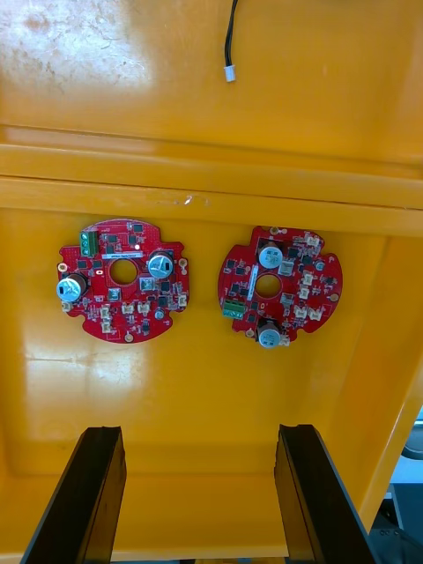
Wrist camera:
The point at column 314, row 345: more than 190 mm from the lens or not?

yes

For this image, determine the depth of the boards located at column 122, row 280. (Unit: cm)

25.2 cm

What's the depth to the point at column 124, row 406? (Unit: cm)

30.2 cm

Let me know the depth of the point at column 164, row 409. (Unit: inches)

12.1 in

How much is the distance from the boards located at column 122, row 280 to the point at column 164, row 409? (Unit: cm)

13.0 cm

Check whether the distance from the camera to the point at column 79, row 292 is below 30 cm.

yes

